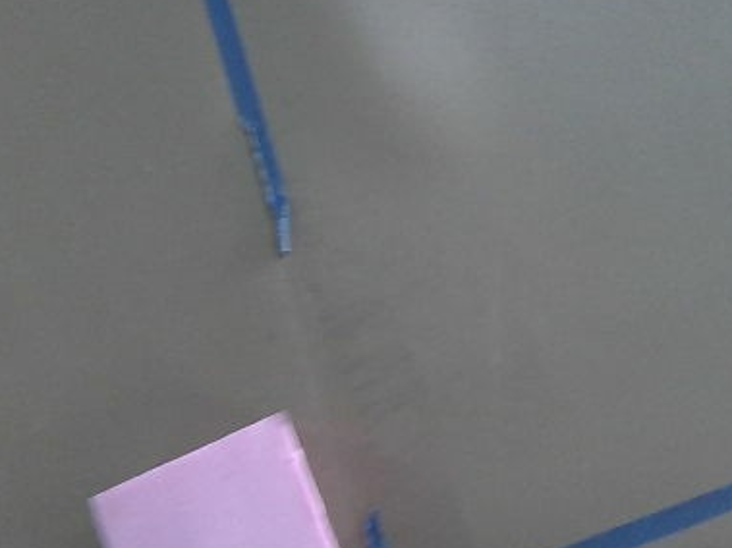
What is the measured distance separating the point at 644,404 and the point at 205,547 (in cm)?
18.0

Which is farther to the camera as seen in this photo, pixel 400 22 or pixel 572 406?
pixel 400 22

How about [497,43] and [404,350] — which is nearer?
[404,350]

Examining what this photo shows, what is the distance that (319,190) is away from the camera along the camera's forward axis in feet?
1.19

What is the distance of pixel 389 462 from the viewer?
1.106 ft

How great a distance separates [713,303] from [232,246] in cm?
19.7

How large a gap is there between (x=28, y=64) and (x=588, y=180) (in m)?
0.23

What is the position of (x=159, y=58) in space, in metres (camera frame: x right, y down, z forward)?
(-0.082, -0.086, 0.372)

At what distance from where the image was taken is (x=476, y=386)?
34.7 centimetres

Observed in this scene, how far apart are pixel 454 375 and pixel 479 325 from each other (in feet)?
0.07

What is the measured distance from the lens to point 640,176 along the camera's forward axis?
37.4cm

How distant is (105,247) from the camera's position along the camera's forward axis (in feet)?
1.15

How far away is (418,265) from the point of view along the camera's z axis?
35.7 cm

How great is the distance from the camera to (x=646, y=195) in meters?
0.37

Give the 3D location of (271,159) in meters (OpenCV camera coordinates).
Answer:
(-0.037, -0.046, 0.364)

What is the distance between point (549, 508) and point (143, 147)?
0.692 feet

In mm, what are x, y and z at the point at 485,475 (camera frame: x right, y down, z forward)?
(46, 77, 338)

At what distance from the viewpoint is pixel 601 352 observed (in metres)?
0.35

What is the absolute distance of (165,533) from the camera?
0.886 ft

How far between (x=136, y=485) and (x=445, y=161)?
0.583 ft

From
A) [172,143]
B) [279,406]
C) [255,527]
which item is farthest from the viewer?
[172,143]

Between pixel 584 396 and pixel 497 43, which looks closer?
pixel 584 396

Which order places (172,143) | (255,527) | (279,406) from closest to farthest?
(255,527), (279,406), (172,143)
